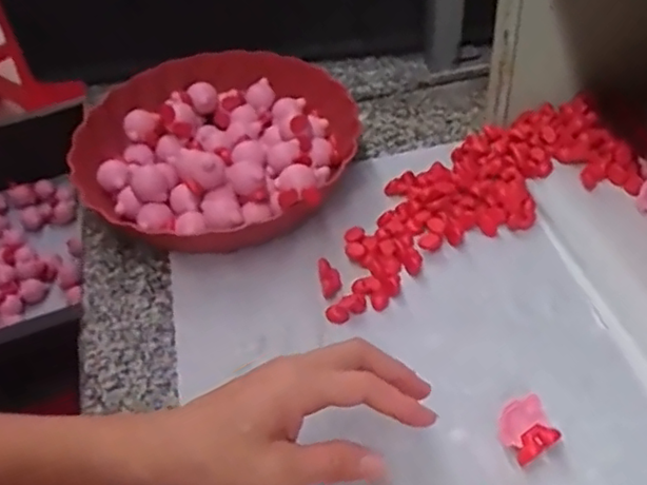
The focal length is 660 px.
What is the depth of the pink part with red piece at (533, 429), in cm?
41.0
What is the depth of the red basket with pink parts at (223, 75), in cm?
59.5
